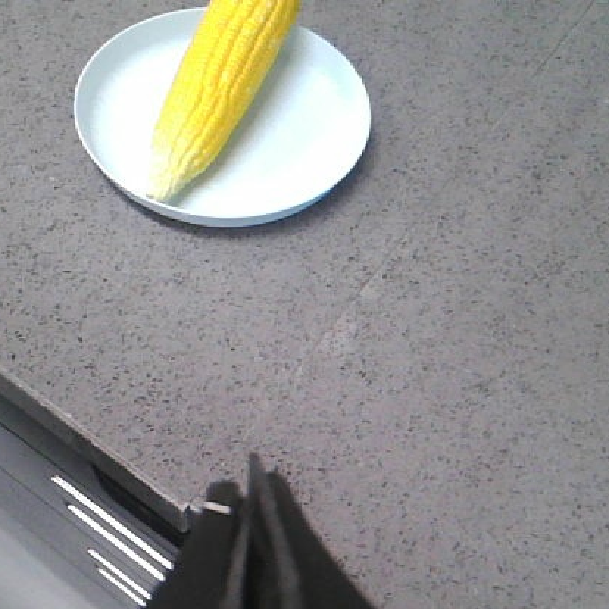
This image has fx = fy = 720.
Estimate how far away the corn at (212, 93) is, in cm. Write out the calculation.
True size ≈ 4.5 cm
Edge pixels: (177, 75), (246, 110)
Apparent size = sqrt((246 - 177)^2 + (110 - 75)^2) = 77 px
Depth = focal length * true size / apparent size = 720 * 4.5 / 77 = 42.1 cm
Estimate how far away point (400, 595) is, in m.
0.326
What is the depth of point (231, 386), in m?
0.374
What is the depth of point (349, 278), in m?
0.413
